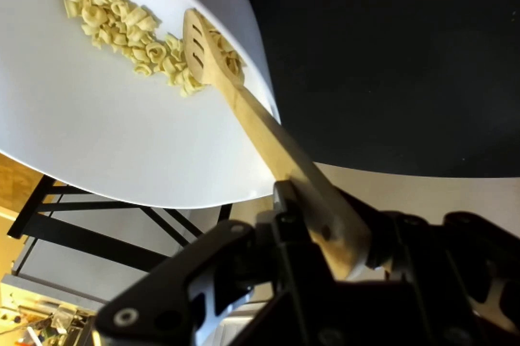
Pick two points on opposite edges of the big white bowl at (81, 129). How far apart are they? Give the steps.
Real size ≈ 14.9 cm
Edges: (58, 179), (127, 60)
Size in pixels = √((127 − 58)² + (179 − 60)²) = 138 px
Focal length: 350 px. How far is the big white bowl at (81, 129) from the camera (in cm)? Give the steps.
Distance = focal length × real size / size in pixels = 350 × 14.9 / 138 = 37.8 cm
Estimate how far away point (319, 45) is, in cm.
35.1
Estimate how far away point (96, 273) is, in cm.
188.5
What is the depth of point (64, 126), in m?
0.370
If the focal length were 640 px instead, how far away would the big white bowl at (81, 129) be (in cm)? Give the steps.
Distance = focal length × real size / size in pixels = 640 × 14.9 / 138 = 69.1 cm
